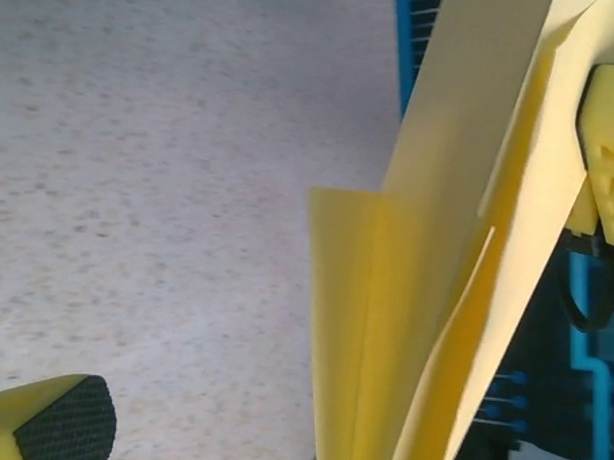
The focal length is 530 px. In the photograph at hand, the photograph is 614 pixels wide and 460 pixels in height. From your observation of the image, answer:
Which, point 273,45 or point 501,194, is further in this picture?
point 273,45

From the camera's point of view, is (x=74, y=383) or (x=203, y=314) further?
(x=203, y=314)

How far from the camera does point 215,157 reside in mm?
329

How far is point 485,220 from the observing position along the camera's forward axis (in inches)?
4.06

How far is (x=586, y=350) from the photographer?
648 mm

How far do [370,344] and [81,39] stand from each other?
8.04 inches

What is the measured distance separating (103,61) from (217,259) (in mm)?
133

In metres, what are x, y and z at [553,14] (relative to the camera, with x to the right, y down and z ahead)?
(0.050, -0.044, 0.101)

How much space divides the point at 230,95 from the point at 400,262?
251 millimetres

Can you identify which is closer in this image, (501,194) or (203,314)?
(501,194)

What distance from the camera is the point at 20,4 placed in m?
0.22

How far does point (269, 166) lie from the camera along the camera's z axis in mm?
385

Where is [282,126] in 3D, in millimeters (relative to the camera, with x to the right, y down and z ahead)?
(-18, -79, 400)

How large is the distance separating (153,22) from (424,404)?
250mm

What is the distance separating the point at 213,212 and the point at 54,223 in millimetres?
108

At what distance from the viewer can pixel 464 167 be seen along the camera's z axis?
0.11 m

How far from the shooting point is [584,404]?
25.77 inches

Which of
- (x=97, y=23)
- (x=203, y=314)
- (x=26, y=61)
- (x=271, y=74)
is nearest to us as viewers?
(x=26, y=61)

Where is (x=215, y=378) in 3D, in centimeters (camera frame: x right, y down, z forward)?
(-5.6, 9.1, 33.2)

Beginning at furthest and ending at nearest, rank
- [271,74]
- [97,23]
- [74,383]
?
1. [271,74]
2. [97,23]
3. [74,383]

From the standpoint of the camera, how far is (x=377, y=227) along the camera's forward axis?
0.13m

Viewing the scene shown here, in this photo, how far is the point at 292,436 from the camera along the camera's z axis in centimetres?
41.6

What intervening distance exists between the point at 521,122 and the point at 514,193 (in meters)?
0.01
